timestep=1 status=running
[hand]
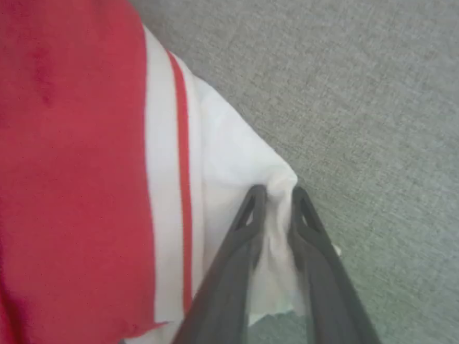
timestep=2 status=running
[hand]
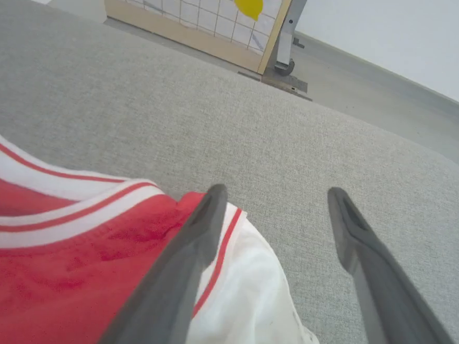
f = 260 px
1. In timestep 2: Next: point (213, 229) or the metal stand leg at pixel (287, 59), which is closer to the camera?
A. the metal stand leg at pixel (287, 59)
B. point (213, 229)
B.
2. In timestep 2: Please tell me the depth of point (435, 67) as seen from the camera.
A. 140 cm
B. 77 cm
B.
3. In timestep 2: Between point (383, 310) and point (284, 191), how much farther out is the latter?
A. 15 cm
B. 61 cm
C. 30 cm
A.
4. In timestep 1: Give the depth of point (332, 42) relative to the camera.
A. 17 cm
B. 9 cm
B.
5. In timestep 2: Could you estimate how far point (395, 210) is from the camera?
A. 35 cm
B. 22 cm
B.
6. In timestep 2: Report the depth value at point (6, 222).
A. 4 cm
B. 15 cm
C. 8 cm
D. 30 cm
B.
